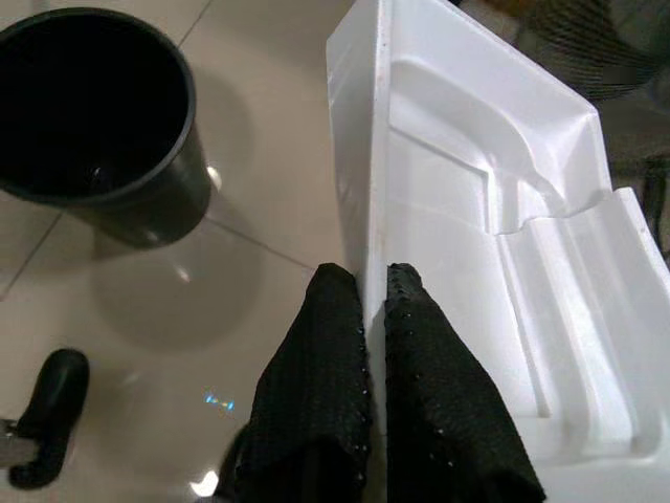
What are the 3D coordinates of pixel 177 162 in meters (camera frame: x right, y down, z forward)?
(-0.186, -0.092, 0.483)

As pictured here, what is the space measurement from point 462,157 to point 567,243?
0.063 metres

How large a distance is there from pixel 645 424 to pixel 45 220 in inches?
31.39

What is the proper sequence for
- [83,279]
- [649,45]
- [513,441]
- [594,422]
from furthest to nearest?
[83,279] → [649,45] → [594,422] → [513,441]

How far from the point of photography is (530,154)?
8.05 inches

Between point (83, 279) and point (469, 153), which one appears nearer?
point (469, 153)

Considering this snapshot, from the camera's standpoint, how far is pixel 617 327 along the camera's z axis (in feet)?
0.570

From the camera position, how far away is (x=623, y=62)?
0.510m

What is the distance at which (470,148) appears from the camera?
0.199m

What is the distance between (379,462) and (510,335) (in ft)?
0.362

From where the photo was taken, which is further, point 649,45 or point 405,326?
point 649,45

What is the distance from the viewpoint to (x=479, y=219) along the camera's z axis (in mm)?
182

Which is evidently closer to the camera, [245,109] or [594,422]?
[594,422]

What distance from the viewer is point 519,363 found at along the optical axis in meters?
0.160

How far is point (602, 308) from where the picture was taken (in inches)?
7.03

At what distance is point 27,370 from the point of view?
609mm

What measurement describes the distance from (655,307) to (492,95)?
0.371 ft

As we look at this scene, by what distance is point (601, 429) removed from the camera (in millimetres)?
153

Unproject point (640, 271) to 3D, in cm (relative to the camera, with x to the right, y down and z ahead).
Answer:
(12.9, 1.3, 17.7)

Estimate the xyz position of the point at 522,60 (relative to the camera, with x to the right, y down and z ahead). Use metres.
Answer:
(0.086, -0.084, 0.194)

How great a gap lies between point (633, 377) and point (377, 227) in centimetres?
14.7

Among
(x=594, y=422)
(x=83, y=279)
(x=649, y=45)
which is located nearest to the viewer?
(x=594, y=422)

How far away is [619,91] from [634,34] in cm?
7.8
